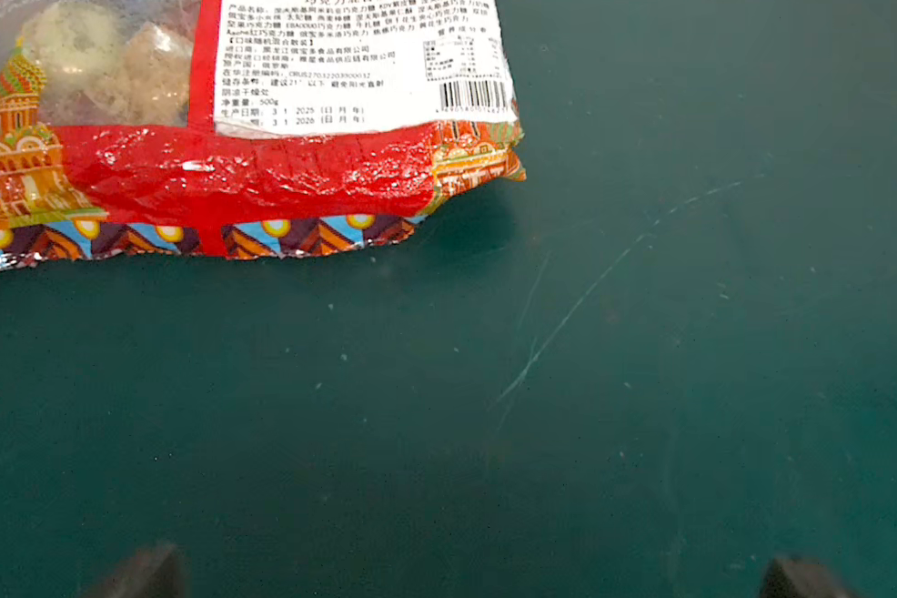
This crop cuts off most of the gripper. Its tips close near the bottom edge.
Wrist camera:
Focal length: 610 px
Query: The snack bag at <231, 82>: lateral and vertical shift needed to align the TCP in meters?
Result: 0.076 to the left and 0.043 up
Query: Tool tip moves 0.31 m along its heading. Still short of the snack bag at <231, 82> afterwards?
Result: nope
